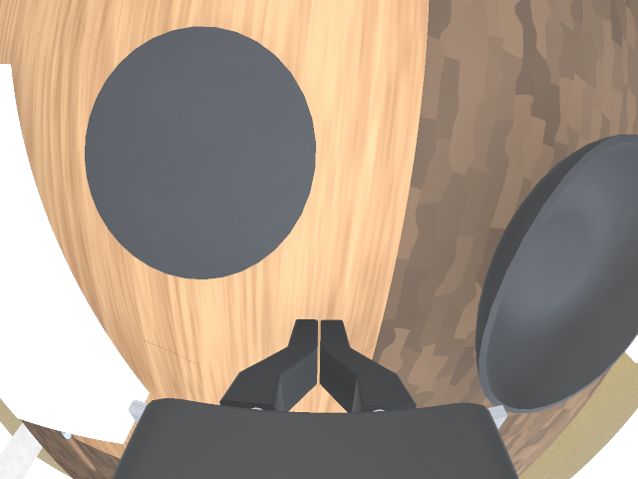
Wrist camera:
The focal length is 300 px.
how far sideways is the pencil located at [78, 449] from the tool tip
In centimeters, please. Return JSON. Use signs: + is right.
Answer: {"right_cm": -26.1}
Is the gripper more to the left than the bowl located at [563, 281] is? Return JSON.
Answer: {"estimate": true}
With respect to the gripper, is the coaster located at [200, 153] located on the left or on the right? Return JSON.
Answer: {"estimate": "left"}
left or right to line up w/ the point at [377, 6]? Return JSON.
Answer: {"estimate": "right"}
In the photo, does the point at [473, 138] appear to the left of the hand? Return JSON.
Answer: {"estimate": false}
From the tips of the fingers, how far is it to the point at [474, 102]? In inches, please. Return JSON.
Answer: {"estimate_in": 4.6}
